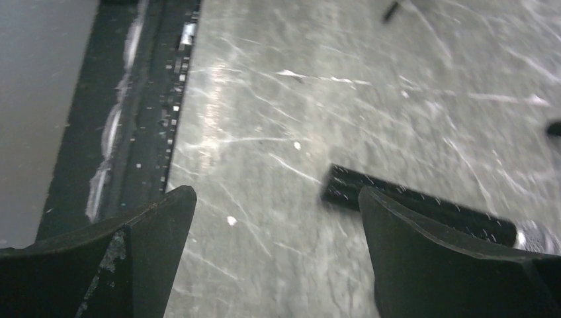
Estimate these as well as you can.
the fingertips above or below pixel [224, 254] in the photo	Above.
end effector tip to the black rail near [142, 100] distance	24.6 cm.
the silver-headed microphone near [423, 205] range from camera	27.7 cm.
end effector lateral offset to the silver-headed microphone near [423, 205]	Right by 13.9 cm.
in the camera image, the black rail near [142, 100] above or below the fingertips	Above.
